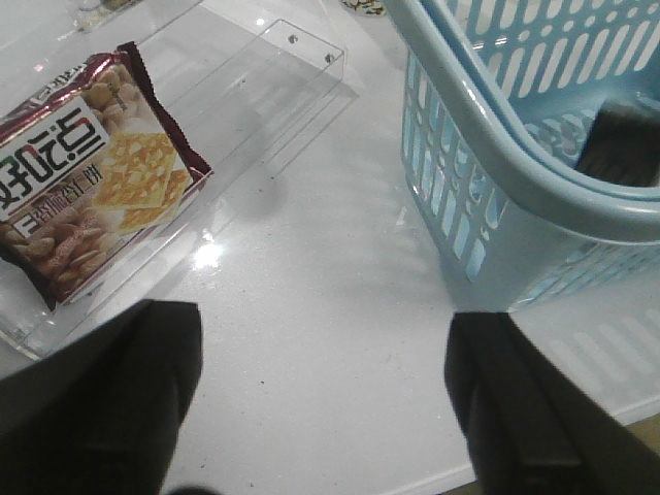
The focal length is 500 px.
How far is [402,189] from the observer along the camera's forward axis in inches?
16.61

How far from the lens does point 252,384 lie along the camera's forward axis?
0.337 metres

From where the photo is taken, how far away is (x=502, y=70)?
1.337ft

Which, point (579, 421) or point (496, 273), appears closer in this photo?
point (579, 421)

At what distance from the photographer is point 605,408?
1.084 feet

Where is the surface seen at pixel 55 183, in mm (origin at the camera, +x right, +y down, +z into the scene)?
(-166, -25, 306)

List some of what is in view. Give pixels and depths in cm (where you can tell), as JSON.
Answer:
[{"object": "maroon-edged cracker packet", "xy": [88, 186], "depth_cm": 32.3}, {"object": "clear acrylic tray", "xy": [269, 93]}, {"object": "basket", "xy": [516, 175], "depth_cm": 20.3}]

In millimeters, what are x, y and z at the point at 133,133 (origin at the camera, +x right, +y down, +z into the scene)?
(-131, -60, 337)

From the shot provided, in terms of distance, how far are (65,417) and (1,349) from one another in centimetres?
33.4

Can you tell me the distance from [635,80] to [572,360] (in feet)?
0.903

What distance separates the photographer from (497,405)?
0.081m

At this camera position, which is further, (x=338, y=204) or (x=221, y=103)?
(x=221, y=103)

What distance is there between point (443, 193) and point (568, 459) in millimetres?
280

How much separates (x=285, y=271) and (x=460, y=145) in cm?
16.3

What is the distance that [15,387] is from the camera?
0.245 ft

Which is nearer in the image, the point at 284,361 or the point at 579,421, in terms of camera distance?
the point at 579,421

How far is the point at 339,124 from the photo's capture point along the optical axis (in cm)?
46.0

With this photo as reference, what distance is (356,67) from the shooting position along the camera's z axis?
19.68 inches
